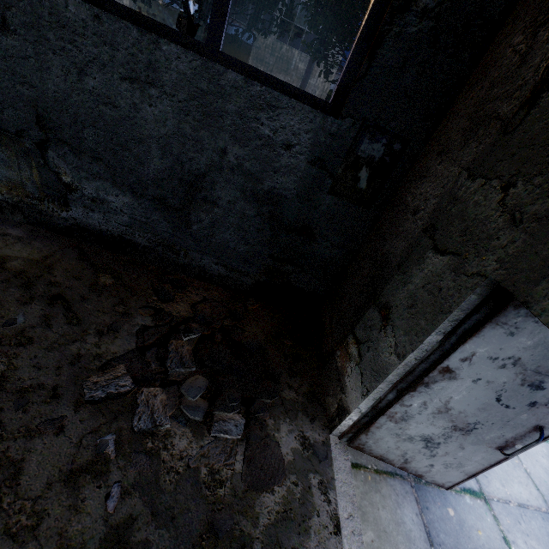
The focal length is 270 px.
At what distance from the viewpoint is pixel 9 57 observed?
270 centimetres

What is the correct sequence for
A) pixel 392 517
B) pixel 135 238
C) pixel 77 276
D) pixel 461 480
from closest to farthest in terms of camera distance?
pixel 392 517 → pixel 461 480 → pixel 77 276 → pixel 135 238

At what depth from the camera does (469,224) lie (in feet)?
6.73

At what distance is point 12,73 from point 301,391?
4.53 m

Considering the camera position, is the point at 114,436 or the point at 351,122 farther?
the point at 351,122

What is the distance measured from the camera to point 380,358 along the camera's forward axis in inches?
99.5

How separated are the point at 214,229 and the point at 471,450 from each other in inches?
142

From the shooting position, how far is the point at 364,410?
2641mm

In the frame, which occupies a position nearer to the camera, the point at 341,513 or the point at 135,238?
the point at 341,513

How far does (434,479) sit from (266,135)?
4064 mm

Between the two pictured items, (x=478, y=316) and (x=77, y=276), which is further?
(x=77, y=276)

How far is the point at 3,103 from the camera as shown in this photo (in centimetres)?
292

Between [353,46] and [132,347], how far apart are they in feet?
12.1

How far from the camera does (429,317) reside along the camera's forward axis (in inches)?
83.7

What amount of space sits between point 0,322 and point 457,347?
397 centimetres

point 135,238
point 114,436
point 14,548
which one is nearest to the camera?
point 14,548

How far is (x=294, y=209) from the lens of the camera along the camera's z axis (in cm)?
343

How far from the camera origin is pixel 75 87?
9.23 ft

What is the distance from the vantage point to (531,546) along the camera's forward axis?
2.87 meters

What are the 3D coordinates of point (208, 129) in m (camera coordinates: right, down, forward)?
(-0.71, -1.57, 2.98)

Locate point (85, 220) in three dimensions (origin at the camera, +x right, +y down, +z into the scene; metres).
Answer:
(-2.51, -0.71, 3.64)

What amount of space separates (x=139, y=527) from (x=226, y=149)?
3.37 m

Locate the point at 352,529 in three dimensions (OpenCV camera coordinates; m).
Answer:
(0.66, 2.15, 2.31)
